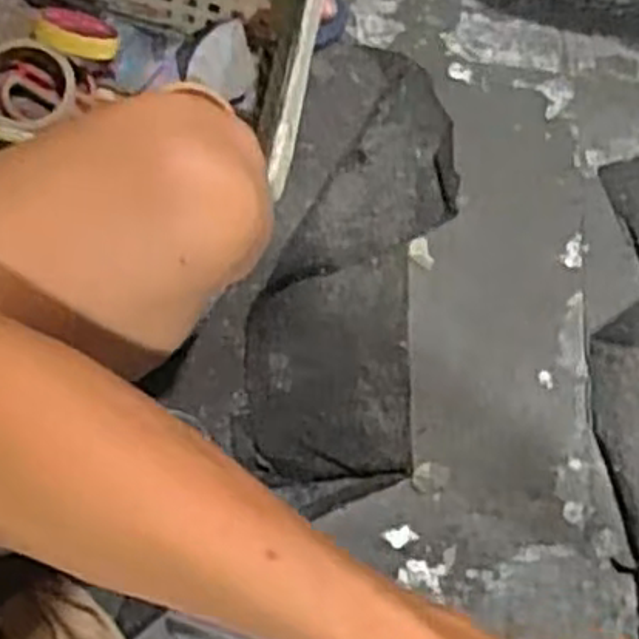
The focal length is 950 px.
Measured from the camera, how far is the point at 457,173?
0.92 m

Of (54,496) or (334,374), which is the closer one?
(54,496)

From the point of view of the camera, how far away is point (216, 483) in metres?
0.35

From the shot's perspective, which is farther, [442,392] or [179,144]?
[442,392]

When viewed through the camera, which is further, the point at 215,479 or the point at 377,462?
the point at 377,462

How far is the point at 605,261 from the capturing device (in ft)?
2.99

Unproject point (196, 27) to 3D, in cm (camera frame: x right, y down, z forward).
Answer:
(-11.9, -28.5, 90.1)

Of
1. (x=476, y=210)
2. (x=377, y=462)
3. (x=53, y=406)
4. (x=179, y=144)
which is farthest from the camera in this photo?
(x=476, y=210)

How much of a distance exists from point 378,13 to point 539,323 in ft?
1.17

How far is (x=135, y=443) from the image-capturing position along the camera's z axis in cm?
34.3

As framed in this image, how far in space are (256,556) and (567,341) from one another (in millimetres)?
602

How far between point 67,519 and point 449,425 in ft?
1.79

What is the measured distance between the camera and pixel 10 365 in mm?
332

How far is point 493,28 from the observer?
0.98 meters

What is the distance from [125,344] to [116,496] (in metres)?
0.11

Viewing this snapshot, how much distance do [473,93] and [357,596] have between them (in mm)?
710

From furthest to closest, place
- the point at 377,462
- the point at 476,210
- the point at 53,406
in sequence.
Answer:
the point at 476,210 → the point at 377,462 → the point at 53,406

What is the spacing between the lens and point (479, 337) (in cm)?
87.2

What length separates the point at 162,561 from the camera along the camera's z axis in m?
0.35

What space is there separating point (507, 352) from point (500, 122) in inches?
9.16

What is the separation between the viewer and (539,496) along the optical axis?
84.0cm

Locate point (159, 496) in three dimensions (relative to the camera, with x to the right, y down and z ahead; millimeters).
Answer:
(-57, 63, 340)

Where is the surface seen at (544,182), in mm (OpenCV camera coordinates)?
(211, -131, 927)
